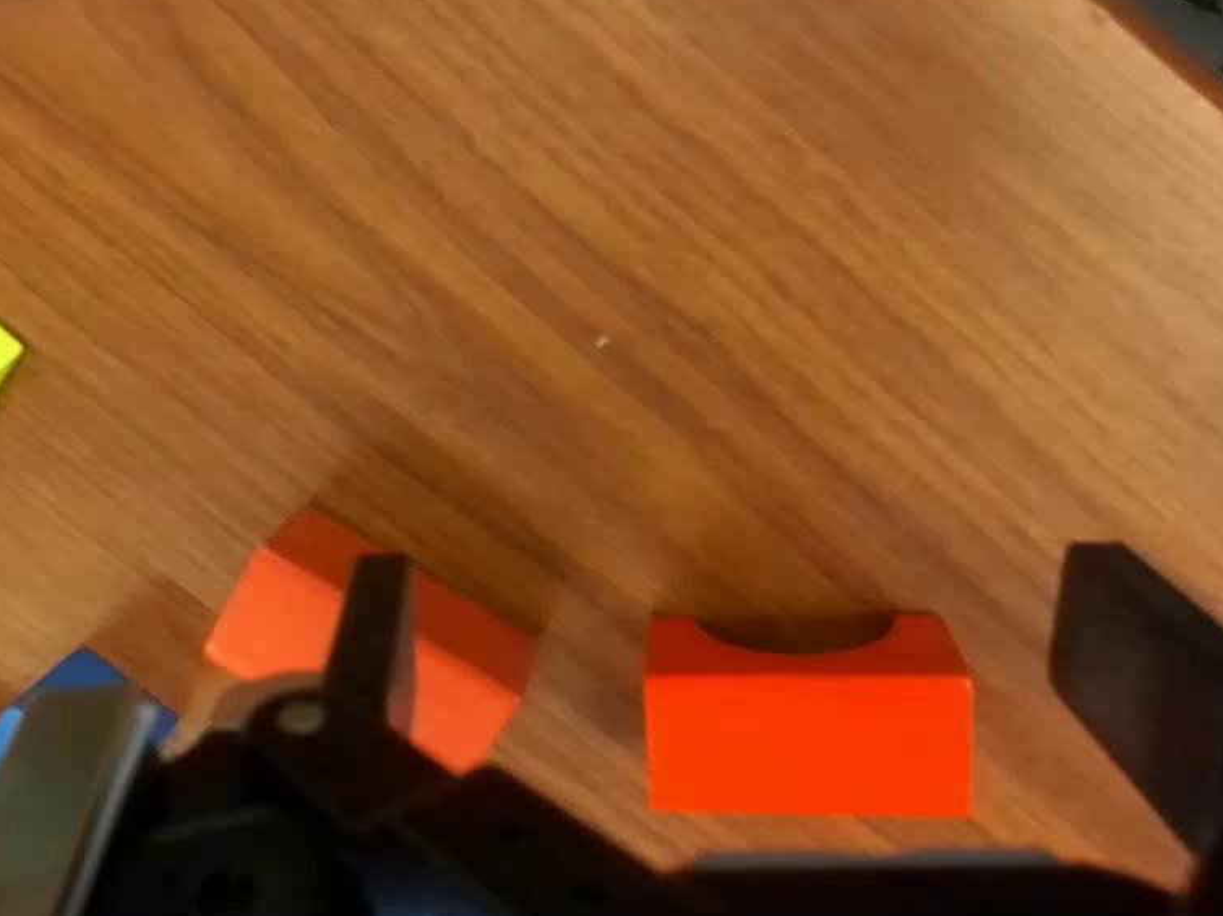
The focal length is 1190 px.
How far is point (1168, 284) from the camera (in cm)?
22.7
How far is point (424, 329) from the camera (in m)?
0.245
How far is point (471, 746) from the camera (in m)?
0.234
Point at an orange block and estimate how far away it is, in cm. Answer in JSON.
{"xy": [787, 731], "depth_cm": 22.9}
